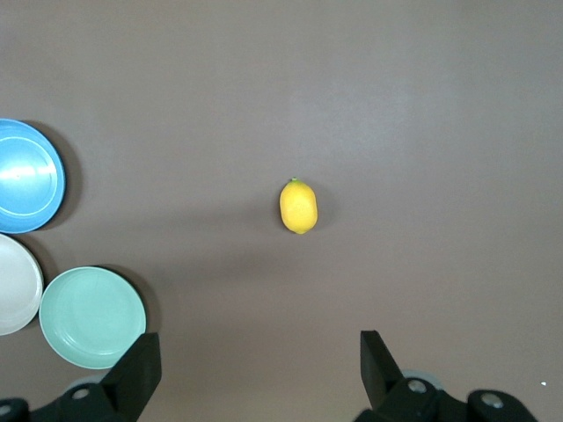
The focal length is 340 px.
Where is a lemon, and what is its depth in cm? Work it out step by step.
Position in the image: (297, 201)
Endpoints: (298, 179), (298, 233)
Size in the image = 233 - 179 = 54 px
Actual size ≈ 8.8 cm
Distance = focal length · actual size / size in the image = 340 · 8.8 / 54 = 55.4 cm
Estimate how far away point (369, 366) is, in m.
0.134
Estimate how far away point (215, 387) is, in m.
0.657
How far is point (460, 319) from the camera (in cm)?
61.4
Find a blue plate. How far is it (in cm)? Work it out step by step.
Position in the image: (32, 171)
Endpoints: (32, 127), (32, 230)
Size in the image = 230 - 127 = 103 px
Actual size ≈ 18.2 cm
Distance = focal length · actual size / size in the image = 340 · 18.2 / 103 = 60.1 cm
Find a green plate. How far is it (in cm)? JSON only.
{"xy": [92, 316], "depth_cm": 63.7}
